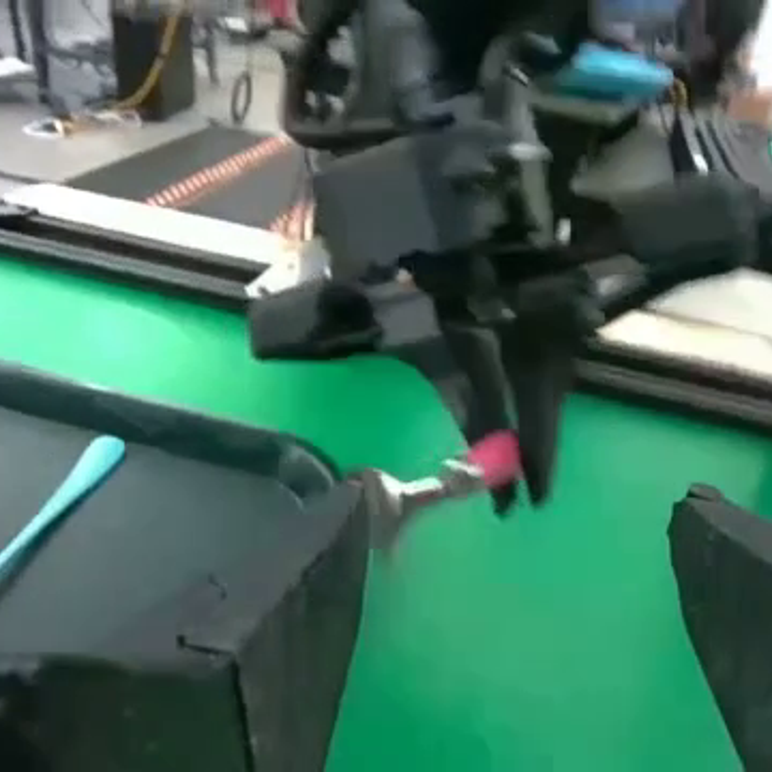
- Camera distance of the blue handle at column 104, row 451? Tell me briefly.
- Maybe 15.2 inches.
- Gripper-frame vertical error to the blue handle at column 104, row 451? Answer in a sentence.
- It's 4.2 inches down in the gripper's frame.
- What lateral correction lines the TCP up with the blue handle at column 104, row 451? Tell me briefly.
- Probably 8.2 inches to the left.
